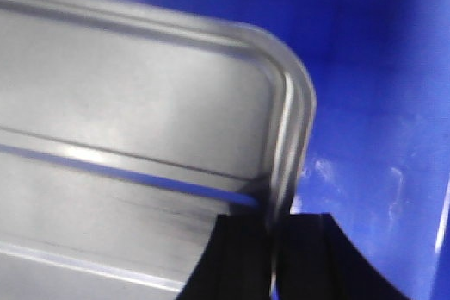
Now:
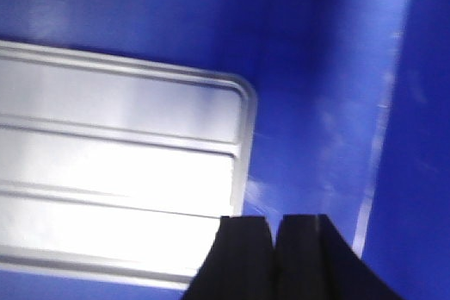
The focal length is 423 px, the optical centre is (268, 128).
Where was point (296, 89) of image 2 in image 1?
[367, 63]
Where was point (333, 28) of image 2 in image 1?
out of view
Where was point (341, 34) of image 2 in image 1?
[417, 2]
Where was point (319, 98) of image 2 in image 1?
[393, 72]
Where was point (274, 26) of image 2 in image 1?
out of view
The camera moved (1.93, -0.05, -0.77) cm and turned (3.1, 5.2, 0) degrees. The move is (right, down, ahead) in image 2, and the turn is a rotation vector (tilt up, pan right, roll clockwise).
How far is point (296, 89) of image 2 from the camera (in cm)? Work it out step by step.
Match in image 1: (367, 63)
Lens distortion: small
With the camera's turn undone = (367, 63) rotated by (-3.1, -5.2, 0) degrees = (327, 87)
Disparity in x = 327 - 296 = 31 px
Pixels from centre = 327 - 268 = 59 px
Depth = (focal length · move right - pixels from centre · move ahead) / disparity = (423 · 1.93 - 59 · (-0.77)) / 31 = (816.39 - (-45.43)) / 31 = 861.82 / 31 = 27.8 cm
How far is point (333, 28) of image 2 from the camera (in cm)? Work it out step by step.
Match in image 1: out of view, so can't triangulate
Depth by eye ≈ 28.8 cm
